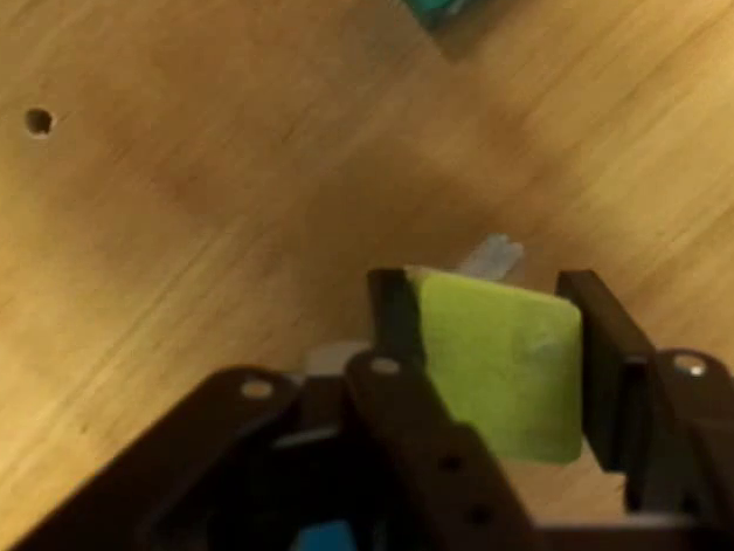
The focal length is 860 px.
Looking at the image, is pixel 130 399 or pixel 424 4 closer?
pixel 424 4

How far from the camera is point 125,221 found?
0.300 m

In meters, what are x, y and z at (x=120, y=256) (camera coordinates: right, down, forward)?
(-0.088, -0.007, 0.302)

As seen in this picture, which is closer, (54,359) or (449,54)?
(449,54)

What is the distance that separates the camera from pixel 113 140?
297mm

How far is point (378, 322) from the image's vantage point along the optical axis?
14.5cm

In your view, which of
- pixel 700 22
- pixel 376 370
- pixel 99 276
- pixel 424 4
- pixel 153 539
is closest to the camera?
pixel 153 539

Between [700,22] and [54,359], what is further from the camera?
[54,359]

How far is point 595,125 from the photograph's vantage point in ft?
0.938

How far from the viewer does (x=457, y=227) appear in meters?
0.293

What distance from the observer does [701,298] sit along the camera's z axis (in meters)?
0.291

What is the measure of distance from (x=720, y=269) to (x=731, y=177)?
0.031m

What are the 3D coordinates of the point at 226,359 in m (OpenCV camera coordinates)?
(-0.050, 0.030, 0.305)

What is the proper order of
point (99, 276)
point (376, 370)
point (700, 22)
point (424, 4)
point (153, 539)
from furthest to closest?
point (99, 276) → point (700, 22) → point (424, 4) → point (376, 370) → point (153, 539)

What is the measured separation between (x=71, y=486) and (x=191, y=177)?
4.85 inches

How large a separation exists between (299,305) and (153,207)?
0.203 ft

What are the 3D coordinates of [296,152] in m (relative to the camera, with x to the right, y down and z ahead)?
(-0.024, -0.042, 0.293)

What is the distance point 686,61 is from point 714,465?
21.5cm

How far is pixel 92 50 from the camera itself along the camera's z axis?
0.962ft

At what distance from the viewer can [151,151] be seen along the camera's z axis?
296 millimetres

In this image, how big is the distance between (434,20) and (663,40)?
77 mm

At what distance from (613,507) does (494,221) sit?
0.359ft

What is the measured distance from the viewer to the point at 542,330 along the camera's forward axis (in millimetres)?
159
